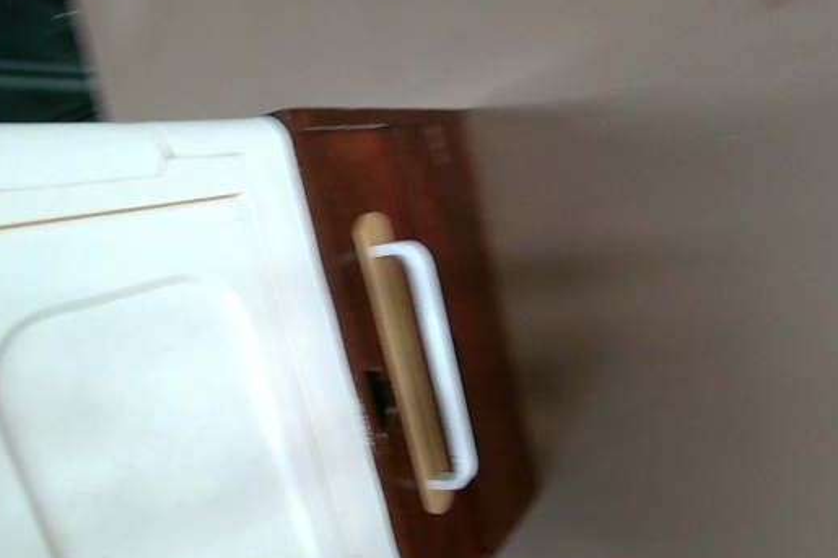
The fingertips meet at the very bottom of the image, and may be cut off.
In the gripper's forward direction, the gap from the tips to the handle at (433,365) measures 265 millimetres.
